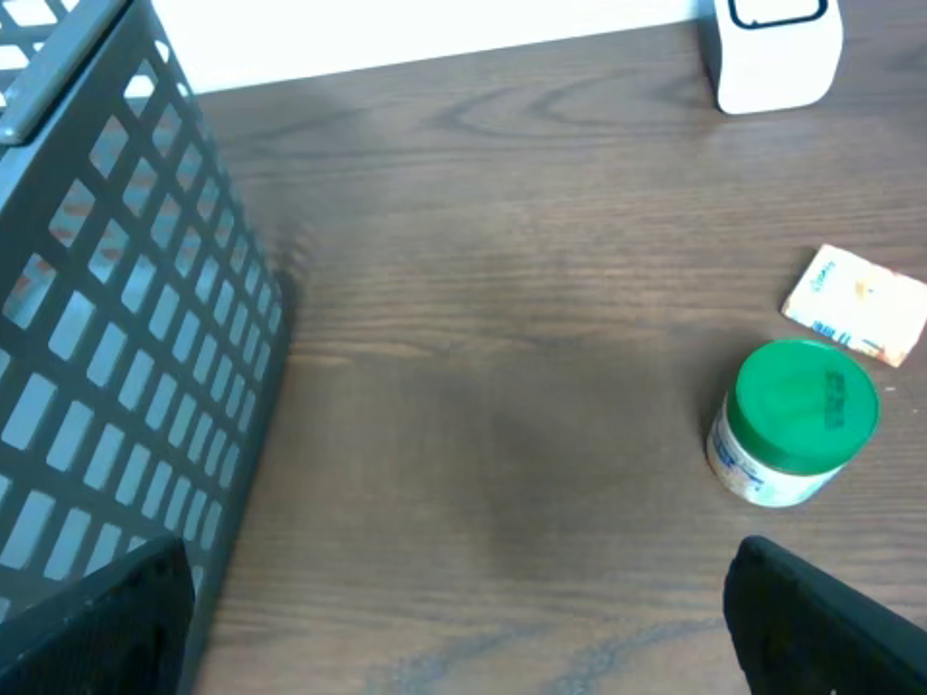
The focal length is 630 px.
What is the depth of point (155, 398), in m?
0.295
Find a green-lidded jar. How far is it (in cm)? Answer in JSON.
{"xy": [794, 423], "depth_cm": 30.3}
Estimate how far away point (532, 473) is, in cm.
39.7
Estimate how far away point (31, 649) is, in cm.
6.3
